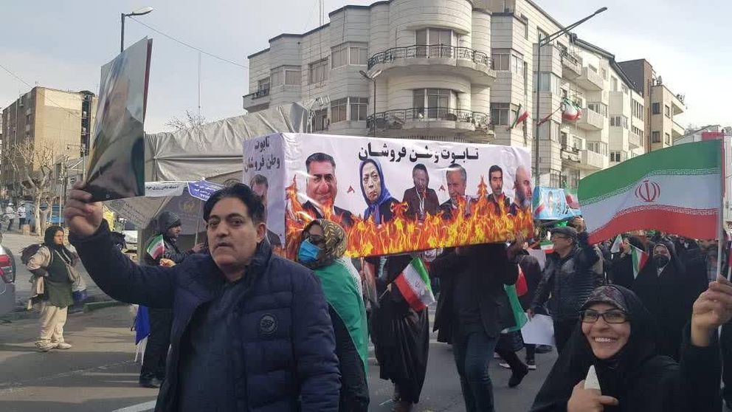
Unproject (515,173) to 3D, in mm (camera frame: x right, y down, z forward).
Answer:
(1477, -317, 6238)

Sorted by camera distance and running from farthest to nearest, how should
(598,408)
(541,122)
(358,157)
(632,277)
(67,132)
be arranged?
(67,132) > (541,122) > (632,277) > (358,157) > (598,408)

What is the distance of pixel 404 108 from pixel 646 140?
4079 centimetres

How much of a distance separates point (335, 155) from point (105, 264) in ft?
9.50

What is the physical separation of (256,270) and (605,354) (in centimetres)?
137

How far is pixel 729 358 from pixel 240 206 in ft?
13.5

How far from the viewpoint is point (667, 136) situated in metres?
67.7

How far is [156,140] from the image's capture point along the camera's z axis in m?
10.9

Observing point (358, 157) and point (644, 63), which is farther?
point (644, 63)

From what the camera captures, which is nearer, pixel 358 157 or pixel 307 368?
pixel 307 368

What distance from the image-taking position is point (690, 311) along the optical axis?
5.46 m

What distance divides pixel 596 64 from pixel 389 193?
49.7 metres

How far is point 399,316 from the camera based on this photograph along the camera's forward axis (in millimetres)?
5871

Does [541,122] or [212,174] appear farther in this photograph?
[541,122]

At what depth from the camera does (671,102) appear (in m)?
69.4

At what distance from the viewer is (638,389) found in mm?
2285

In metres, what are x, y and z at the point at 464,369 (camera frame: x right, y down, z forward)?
(0.77, 1.28, 4.93)

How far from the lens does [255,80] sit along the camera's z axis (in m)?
44.4

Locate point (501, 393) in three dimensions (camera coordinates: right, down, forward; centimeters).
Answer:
(139, 192, 647)

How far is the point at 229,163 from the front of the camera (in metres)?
11.1

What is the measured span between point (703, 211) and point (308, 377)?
2.08 meters

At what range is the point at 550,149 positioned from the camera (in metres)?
40.7

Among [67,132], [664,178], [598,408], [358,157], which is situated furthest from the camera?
[67,132]
